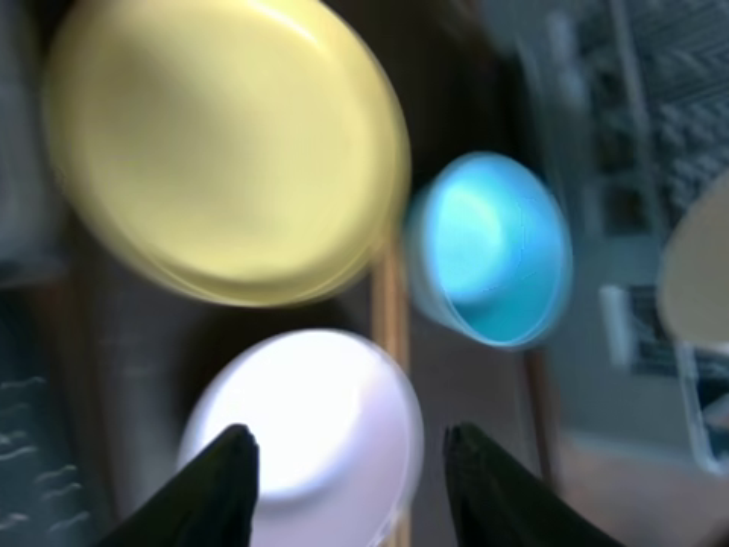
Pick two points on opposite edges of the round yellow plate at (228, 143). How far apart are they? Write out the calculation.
Physical size ≈ 19.4 cm
Edges: (53, 152), (407, 152)
Size in pixels = 407 - 53 = 354 px
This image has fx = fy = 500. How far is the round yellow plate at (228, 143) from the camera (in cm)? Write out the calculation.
Depth = focal length · physical size / size in pixels = 500 · 19.4 / 354 = 27.4 cm
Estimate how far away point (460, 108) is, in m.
0.369
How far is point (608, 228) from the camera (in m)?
0.335
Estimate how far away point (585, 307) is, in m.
0.360
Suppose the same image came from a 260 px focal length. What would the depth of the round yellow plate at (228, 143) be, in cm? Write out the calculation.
Depth = focal length · physical size / size in pixels = 260 · 19.4 / 354 = 14.2 cm
